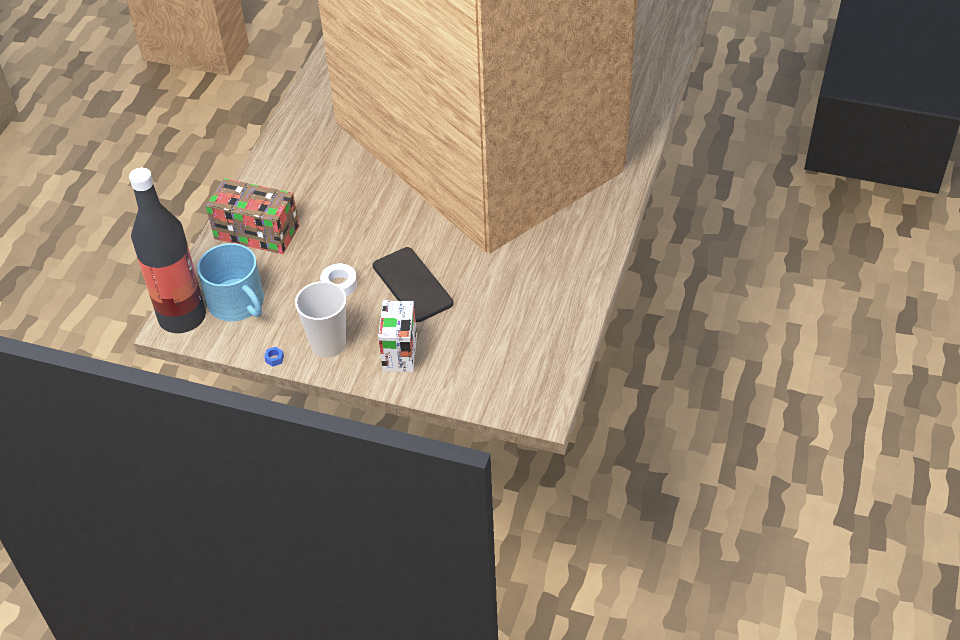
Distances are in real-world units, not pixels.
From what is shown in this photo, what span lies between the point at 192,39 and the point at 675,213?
1.32 m

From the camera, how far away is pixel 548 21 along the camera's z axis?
196.4cm

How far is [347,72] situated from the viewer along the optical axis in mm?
2292

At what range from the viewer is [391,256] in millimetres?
2210

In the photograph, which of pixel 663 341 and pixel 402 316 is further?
pixel 663 341

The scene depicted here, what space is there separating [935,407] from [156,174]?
6.169 ft

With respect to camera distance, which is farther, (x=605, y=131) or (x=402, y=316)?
(x=605, y=131)

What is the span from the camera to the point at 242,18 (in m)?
3.57

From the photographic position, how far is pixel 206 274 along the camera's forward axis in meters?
2.15

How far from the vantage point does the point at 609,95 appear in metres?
2.17

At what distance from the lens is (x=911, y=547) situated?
2592 millimetres

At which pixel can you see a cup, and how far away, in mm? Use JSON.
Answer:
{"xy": [323, 317], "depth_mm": 2097}

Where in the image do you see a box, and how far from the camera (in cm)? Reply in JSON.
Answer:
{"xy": [397, 336], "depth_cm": 200.3}

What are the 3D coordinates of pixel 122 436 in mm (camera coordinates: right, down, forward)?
(-407, 133, 1558)

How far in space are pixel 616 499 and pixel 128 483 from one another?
1.26m

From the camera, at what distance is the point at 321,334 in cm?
203.4

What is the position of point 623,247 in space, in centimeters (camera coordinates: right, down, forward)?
(23.3, -11.8, 221.9)

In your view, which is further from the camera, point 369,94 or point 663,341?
point 663,341

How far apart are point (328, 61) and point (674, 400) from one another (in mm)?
1031
